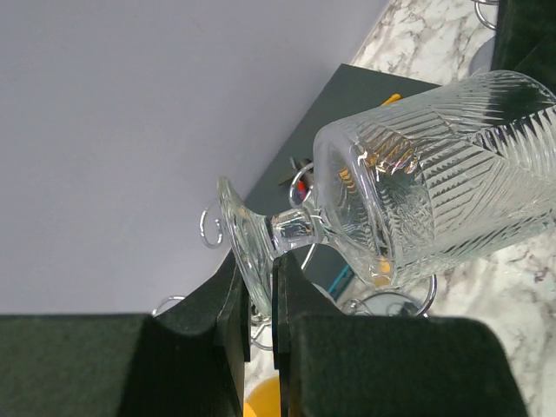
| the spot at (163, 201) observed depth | 0.629 meters |
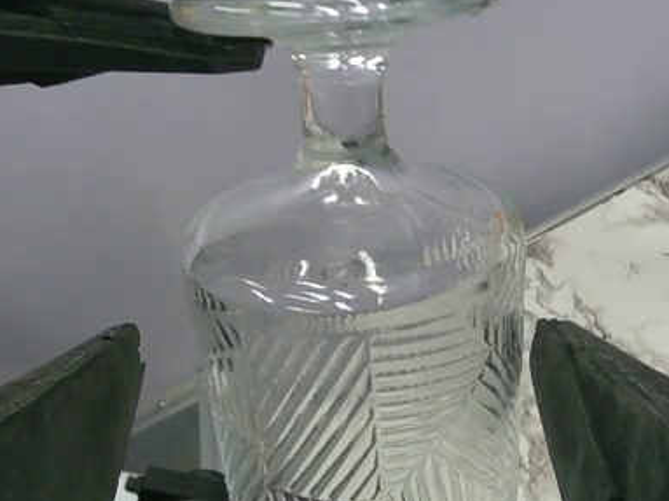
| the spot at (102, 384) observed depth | 0.130 meters |
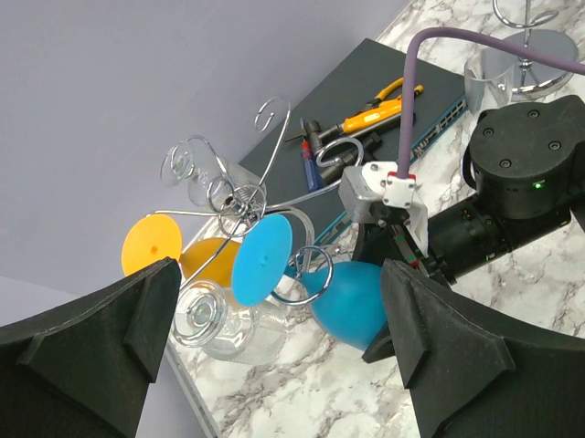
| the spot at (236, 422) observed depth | 0.599 meters |
